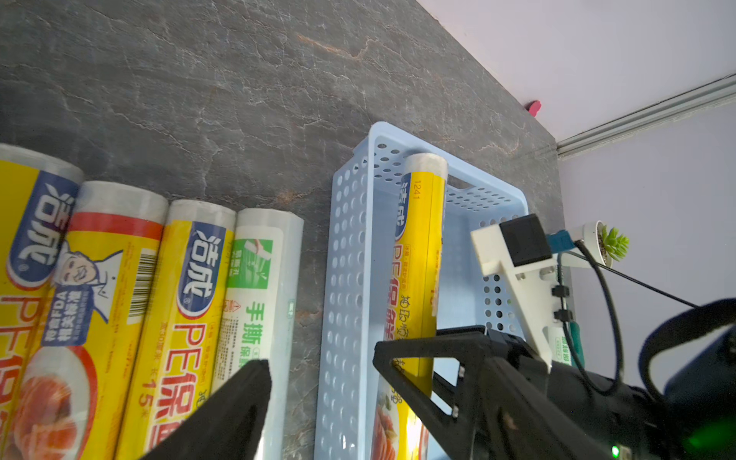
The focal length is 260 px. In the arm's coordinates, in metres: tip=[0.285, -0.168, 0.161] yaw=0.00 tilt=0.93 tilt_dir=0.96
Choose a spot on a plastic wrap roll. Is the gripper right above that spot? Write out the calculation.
Plastic wrap roll: at (257, 331)
Where the gripper would land: (280, 339)
Offset right in the picture ≈ -0.015 m
Offset up in the picture ≈ 0.006 m
Picture right, in the arm's axes = (cos(yaw), sin(yaw)) = (cos(0.00), sin(0.00)) = (1.000, 0.000)
Picture up, in the arm's axes = (-sin(yaw), cos(yaw)) = (0.000, 1.000)
Move = offset right × picture right + offset up × picture up = -0.015 × (1.000, 0.000) + 0.006 × (0.000, 1.000) = (-0.015, 0.006) m
New position = tip + move = (0.285, -0.168) + (-0.015, 0.006) = (0.270, -0.162) m
Distance to move = √((-0.015)² + 0.006²) = 0.016 m
Lined up (within 0.02 m)? 0.016 < 0.02, so yes
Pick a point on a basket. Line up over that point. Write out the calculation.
Basket: at (481, 200)
Where the gripper would land: (280, 339)
Offset right in the picture ≈ 0.237 m
Offset up in the picture ≈ 0.135 m
Picture right, in the arm's axes = (cos(yaw), sin(yaw)) = (cos(0.00), sin(0.00)) = (1.000, 0.000)
Picture up, in the arm's axes = (-sin(yaw), cos(yaw)) = (0.000, 1.000)
Move = offset right × picture right + offset up × picture up = 0.237 × (1.000, 0.000) + 0.135 × (0.000, 1.000) = (0.237, 0.135) m
New position = tip + move = (0.285, -0.168) + (0.237, 0.135) = (0.522, -0.033) m
Distance to move = √(0.237² + 0.135²) = 0.273 m
Lined up before the move (within 0.02 m)? 0.273 ≥ 0.02, so no
